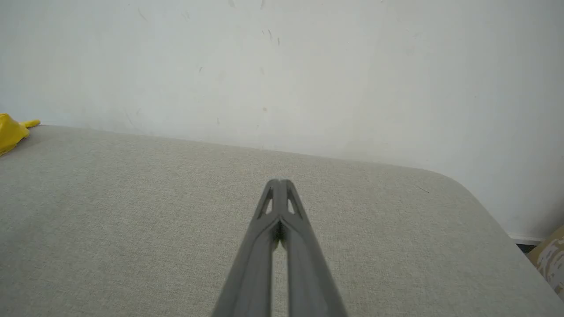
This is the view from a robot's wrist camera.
(1) I want to know how far the point at (x=333, y=12) is from the camera. Roughly is fine.
Solution: about 41 centimeters
(2) I want to know how far the point at (x=52, y=174) is from the camera. Roughly is fine.
Solution: about 33 centimeters
(3) I want to know how far the point at (x=298, y=42) is from the camera. Roughly is fine.
Solution: about 45 centimeters
(4) I want to know how far the point at (x=44, y=150) is from the camera. Roughly is fine.
Solution: about 39 centimeters
(5) I want to know how far the point at (x=491, y=124) is from the camera. Roughly is fine.
Solution: about 49 centimeters
(6) I want to know how far the point at (x=147, y=29) is from the camera. Roughly is fine.
Solution: about 47 centimeters
